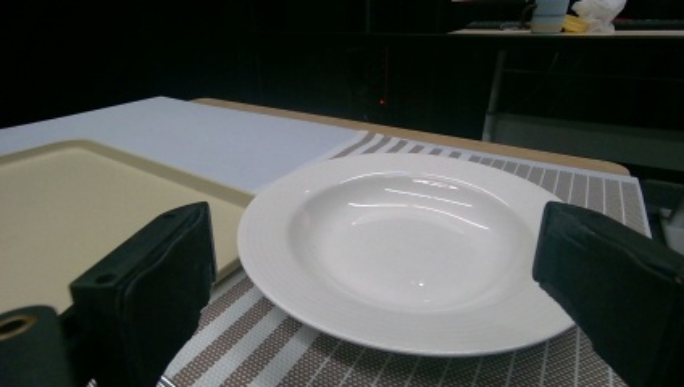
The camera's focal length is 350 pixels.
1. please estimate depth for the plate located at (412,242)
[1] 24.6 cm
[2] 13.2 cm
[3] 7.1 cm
[1]
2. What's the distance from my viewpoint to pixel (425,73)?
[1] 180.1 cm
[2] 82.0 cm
[1]
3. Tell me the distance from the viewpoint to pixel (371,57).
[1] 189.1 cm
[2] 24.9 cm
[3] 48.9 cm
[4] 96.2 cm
[1]
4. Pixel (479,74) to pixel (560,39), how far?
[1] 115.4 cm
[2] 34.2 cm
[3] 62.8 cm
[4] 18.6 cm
[3]
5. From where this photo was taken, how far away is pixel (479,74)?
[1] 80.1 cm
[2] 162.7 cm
[2]
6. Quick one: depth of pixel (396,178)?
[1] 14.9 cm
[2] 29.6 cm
[2]
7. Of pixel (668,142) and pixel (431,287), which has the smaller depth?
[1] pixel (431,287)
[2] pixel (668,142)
[1]
